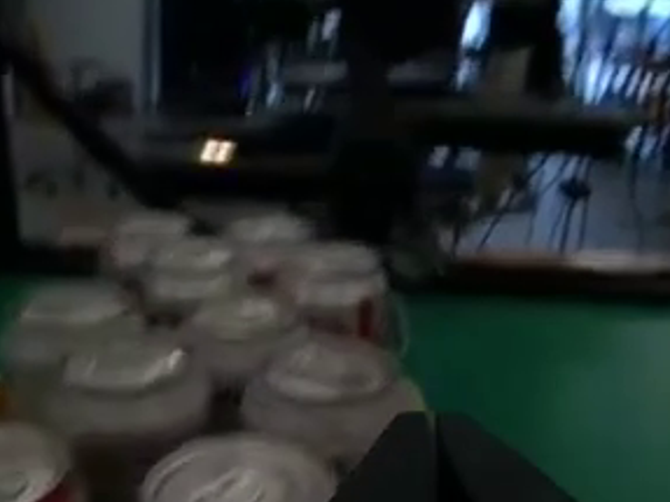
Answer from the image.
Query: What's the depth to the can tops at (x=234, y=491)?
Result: 8.1 in
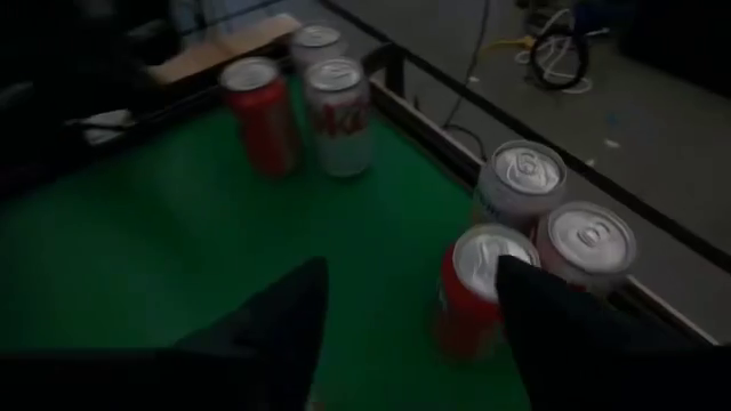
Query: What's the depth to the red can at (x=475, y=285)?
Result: 9.1 in
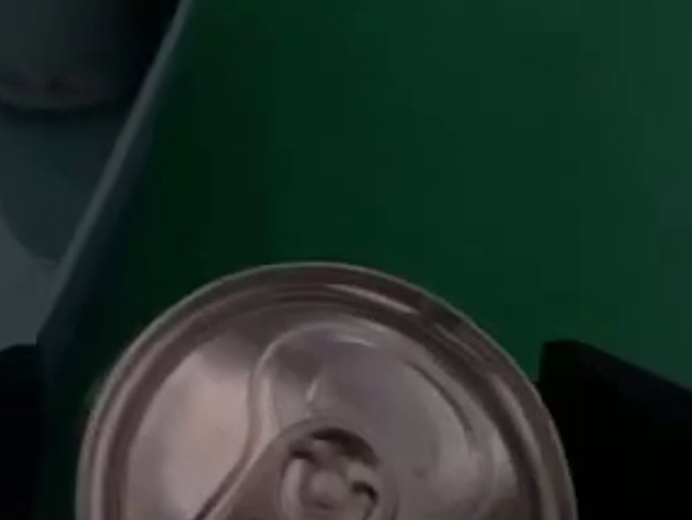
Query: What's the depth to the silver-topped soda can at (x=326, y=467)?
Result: 3.5 in
